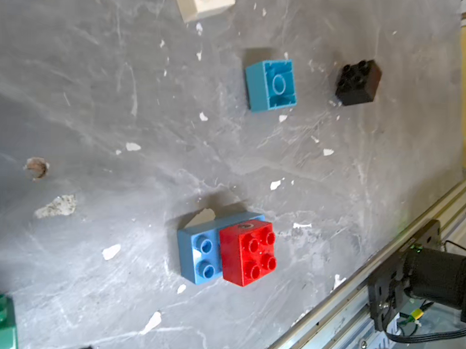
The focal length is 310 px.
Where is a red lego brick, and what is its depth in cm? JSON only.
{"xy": [249, 261], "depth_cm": 19.3}
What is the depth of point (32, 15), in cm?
15.0
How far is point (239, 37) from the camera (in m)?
0.229
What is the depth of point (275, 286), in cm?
27.0
